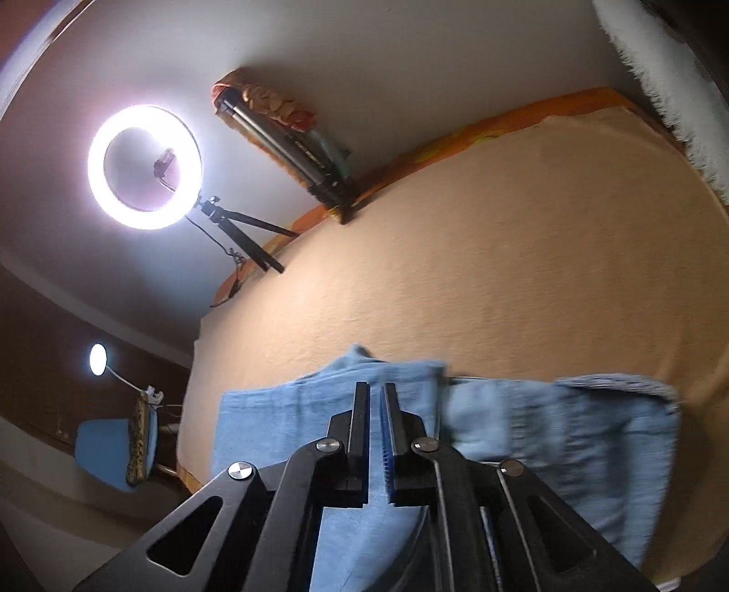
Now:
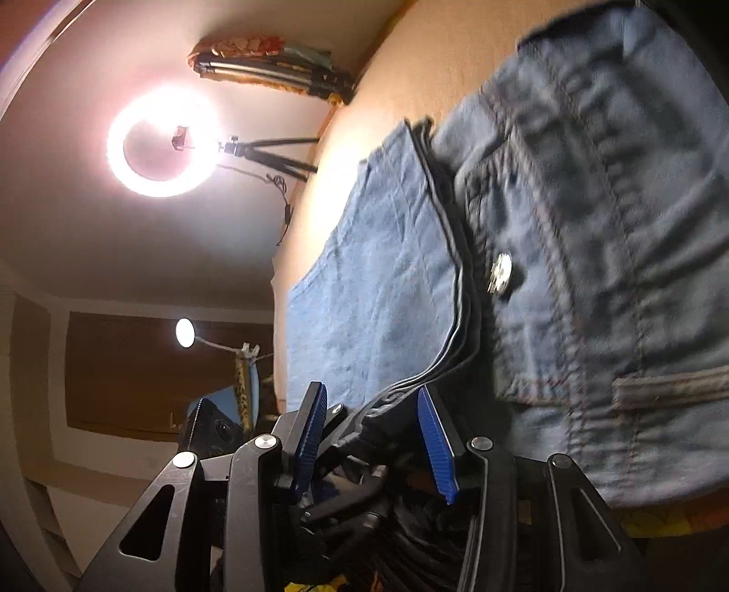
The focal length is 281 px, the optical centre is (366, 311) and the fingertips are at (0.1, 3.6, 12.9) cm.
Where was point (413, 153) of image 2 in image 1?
[432, 408]
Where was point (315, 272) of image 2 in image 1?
[264, 401]
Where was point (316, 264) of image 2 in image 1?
[267, 395]
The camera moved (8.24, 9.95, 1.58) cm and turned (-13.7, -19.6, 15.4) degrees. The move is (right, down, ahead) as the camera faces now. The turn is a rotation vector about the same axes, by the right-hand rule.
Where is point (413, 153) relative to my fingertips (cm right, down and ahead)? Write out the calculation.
Same point in image 1: (432, 408)
Lens distortion: too large to triangulate
Depth ≈ 15.0 cm
Right of the camera ≈ 2.9 cm
Down from the camera ≈ -9.7 cm
Offset = (right, down, depth) - fingertips = (2.9, -9.7, 15.0) - (0.1, 3.6, 12.9) = (2.8, -13.3, 2.1) cm
Between the fingers? no
